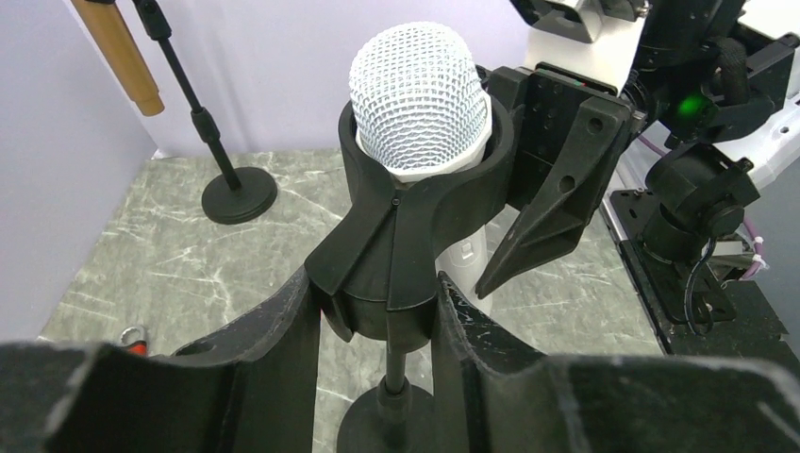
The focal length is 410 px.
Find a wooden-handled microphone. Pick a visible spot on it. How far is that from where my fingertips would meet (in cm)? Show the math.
Where the fingertips would meet: pixel (382, 277), depth: about 14.9 cm
Wooden-handled microphone: pixel (131, 61), depth: about 40.9 cm
Ahead = object depth - fingertip depth = 40.9 - 14.9 = 26.0 cm
Right of the fingertips: about -26.5 cm
Down from the fingertips: about -18.7 cm
Straight-line distance = sqrt(ahead^2 + right^2 + down^2) = sqrt(26.0^2 + (-26.5)^2 + (-18.7)^2) = 41.6 cm
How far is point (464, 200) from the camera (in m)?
0.141
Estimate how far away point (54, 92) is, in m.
0.523
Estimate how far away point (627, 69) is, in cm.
21.2
